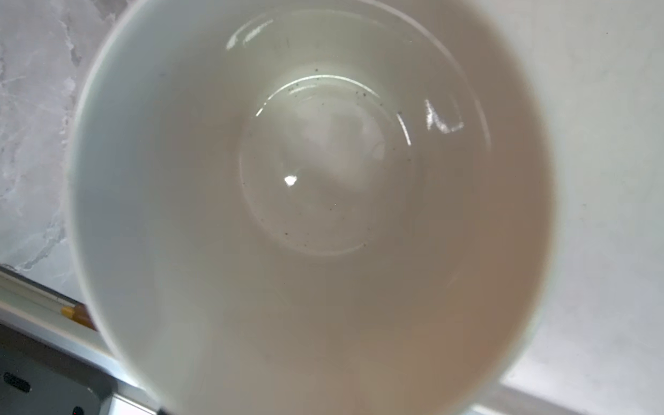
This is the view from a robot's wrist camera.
Query: At what distance from the camera does the surface at x=569, y=252 appear, in centimeters? Answer in a sentence.
Result: It's 14.8 cm away.
Query: Hey, which is nearer the camera, the surface at x=58, y=382 or the surface at x=199, y=404? Tell me briefly.
Result: Going with the surface at x=199, y=404.
Query: Range to the surface at x=623, y=84, in centimeters? Answer in a sentence.
Result: The camera is 13.5 cm from the surface at x=623, y=84.
